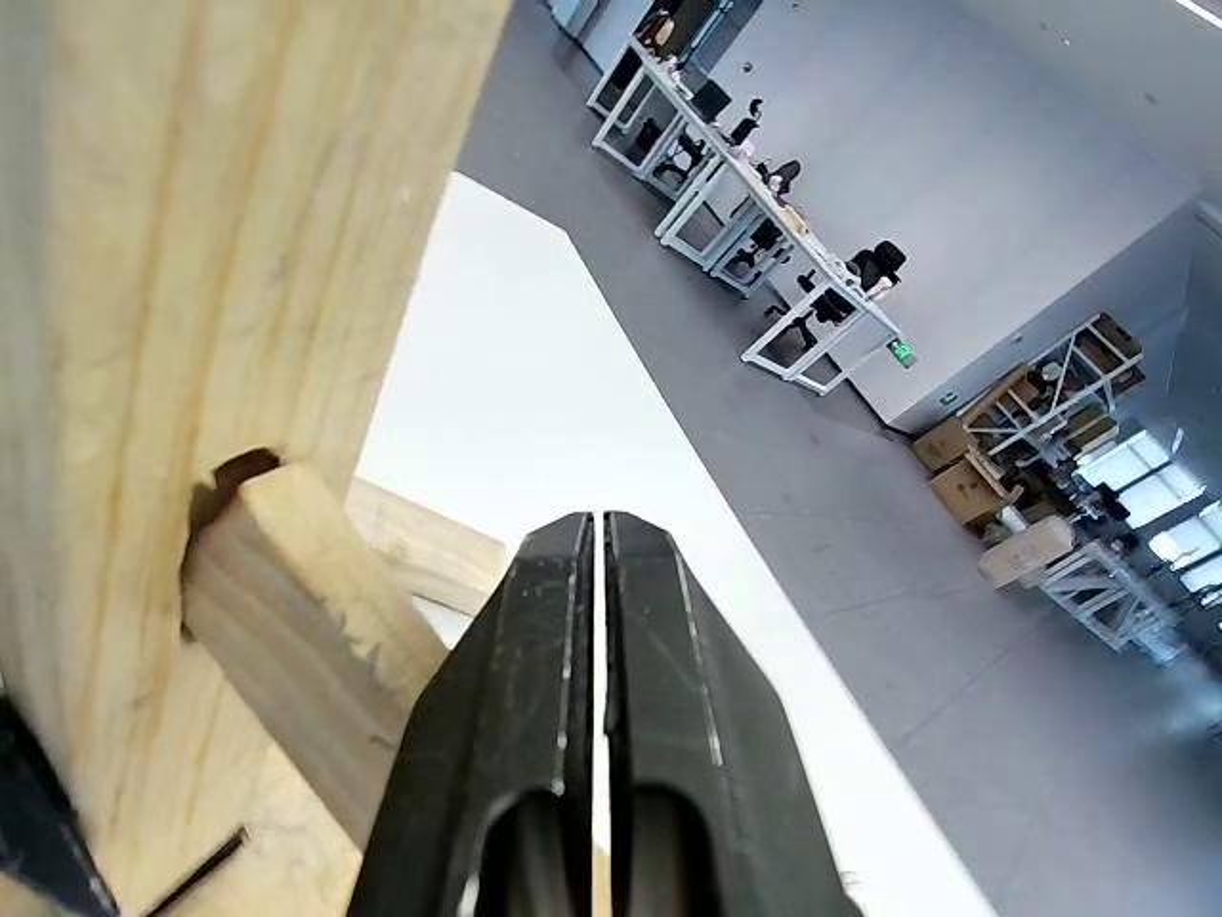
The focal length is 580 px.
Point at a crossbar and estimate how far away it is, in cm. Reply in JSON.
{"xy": [308, 633], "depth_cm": 7.6}
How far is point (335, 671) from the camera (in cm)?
7.6
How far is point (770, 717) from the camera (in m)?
0.06
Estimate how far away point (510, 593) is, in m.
0.08
